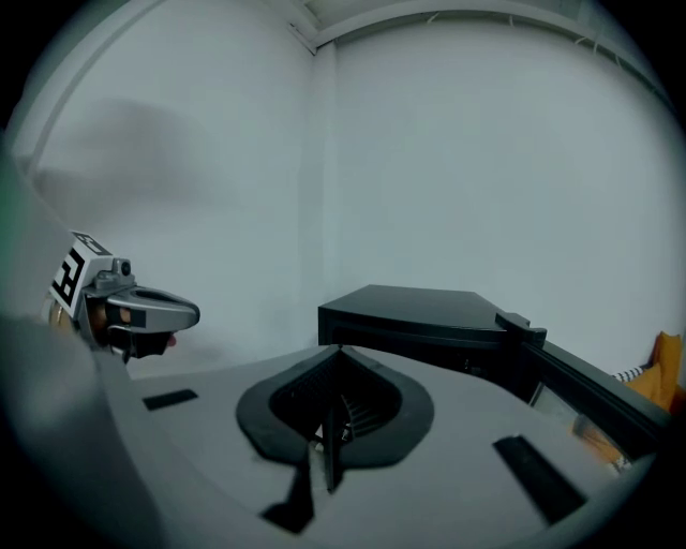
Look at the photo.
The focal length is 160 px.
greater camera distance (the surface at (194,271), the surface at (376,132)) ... the surface at (376,132)
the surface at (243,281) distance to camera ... 51 cm
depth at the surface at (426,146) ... 48 cm
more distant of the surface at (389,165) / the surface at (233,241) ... the surface at (389,165)
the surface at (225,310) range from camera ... 45 cm
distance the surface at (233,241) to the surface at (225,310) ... 23 cm
